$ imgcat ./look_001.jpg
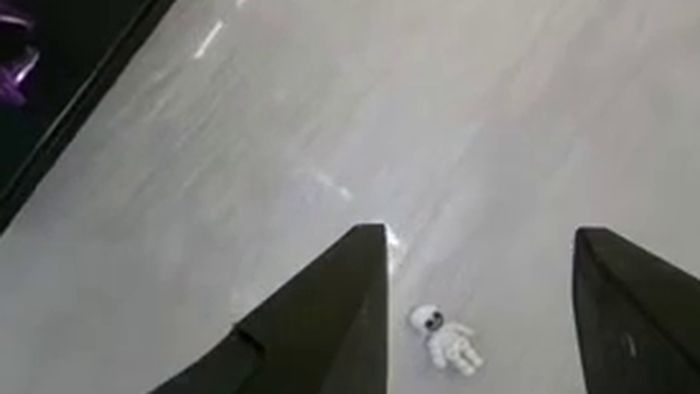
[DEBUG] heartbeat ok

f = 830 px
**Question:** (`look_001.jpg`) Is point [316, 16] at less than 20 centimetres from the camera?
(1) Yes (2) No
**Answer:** (2)

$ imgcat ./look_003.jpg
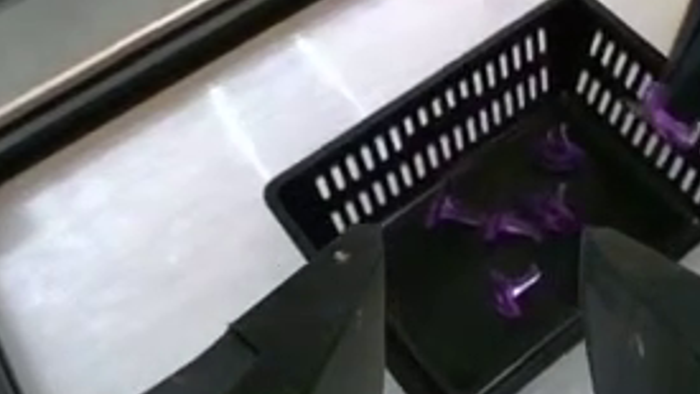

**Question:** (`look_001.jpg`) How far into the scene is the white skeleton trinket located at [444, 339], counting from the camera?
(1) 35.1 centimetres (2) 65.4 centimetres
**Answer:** (1)

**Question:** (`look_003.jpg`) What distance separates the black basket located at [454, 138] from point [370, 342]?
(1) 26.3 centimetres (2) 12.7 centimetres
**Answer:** (1)

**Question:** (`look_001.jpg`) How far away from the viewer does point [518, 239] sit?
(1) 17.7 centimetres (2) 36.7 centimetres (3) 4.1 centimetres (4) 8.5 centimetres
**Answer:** (2)

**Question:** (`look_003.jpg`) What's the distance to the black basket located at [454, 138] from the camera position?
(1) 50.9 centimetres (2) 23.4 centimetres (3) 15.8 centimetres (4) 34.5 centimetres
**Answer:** (4)

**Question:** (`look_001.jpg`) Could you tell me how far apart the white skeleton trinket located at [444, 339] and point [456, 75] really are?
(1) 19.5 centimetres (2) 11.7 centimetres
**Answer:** (2)

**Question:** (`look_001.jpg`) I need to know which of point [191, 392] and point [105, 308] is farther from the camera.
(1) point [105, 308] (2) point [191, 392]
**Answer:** (1)

